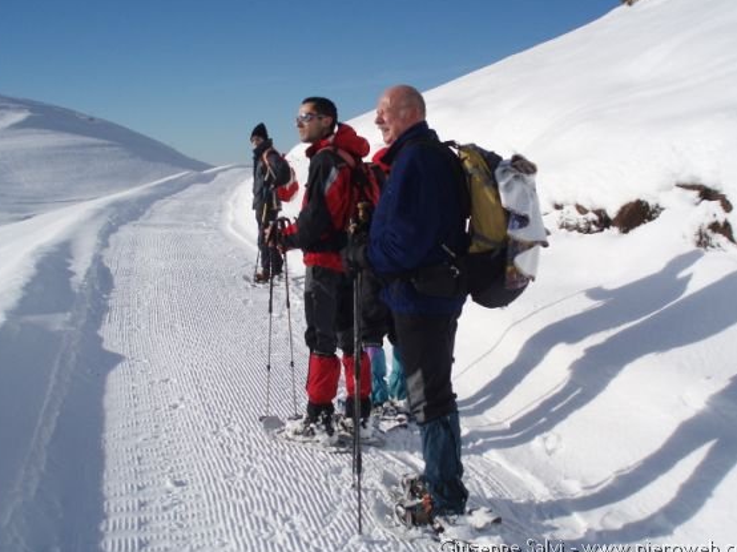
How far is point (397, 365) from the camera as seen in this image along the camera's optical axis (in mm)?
4498

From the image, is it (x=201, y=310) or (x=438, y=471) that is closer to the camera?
(x=438, y=471)

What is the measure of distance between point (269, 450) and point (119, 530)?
3.61ft

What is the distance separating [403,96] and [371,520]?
2228 millimetres

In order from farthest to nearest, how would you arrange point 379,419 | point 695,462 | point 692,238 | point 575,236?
point 575,236 > point 692,238 > point 379,419 > point 695,462

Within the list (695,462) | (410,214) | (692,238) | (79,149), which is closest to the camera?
(410,214)

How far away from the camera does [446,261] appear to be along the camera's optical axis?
9.14 feet

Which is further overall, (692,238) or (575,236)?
(575,236)

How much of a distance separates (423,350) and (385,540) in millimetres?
994

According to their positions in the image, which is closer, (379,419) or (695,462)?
(695,462)

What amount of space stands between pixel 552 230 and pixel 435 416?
4.70m

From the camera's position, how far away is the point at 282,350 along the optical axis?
5786 mm

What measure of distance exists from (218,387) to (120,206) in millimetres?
13816

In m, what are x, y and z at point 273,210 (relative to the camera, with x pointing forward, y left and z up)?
(5.19, 0.86, 0.59)

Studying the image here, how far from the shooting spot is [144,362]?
17.6ft

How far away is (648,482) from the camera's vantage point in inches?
130

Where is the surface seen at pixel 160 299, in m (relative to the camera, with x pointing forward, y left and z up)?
(7.46, 2.69, -0.31)

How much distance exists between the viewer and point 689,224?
5.36 meters

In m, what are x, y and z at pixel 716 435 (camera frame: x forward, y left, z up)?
(3.37, -2.00, -0.92)

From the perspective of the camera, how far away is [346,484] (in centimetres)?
348

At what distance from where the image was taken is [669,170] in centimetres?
585

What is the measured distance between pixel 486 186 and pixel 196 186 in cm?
2770

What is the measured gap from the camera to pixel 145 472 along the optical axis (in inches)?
138
